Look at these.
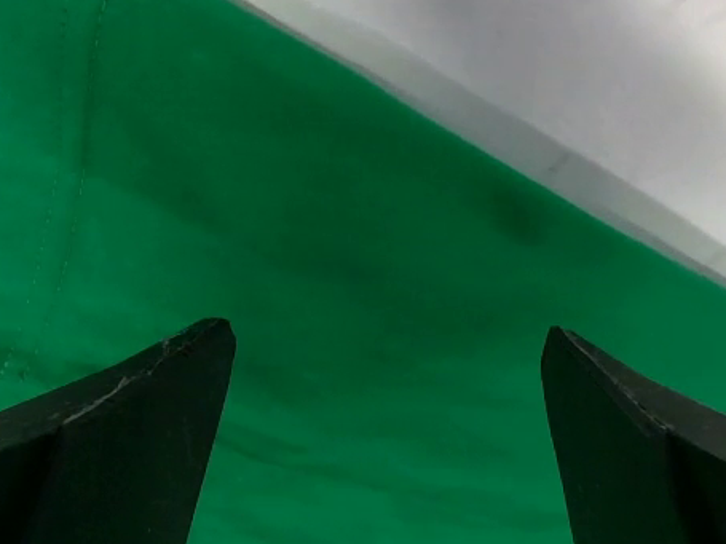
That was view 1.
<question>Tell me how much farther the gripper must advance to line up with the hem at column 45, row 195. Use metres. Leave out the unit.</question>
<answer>0.031</answer>
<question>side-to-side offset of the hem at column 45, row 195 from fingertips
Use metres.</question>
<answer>left by 0.087</answer>
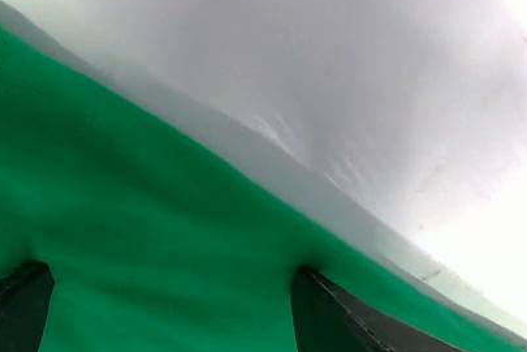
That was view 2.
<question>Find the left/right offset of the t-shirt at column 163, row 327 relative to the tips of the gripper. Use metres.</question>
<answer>left by 0.002</answer>
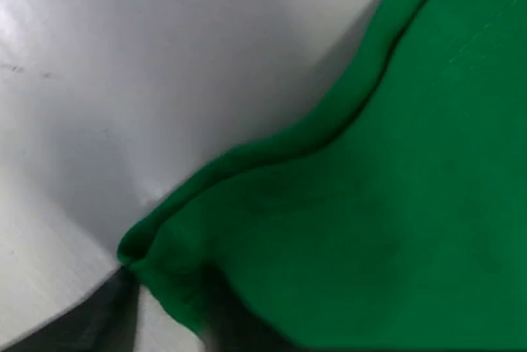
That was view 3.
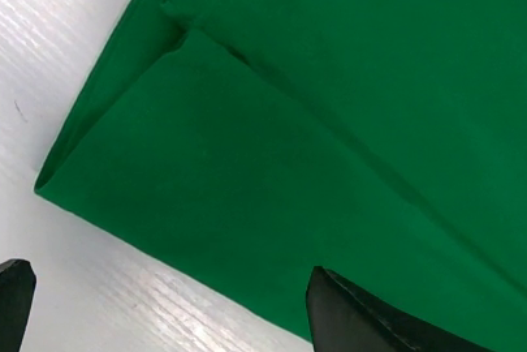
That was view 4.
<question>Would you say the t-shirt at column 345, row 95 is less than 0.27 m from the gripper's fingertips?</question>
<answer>Yes.</answer>
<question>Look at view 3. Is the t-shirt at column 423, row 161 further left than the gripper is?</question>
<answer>No.</answer>
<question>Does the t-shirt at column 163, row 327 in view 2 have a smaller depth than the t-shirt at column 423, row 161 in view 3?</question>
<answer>No.</answer>
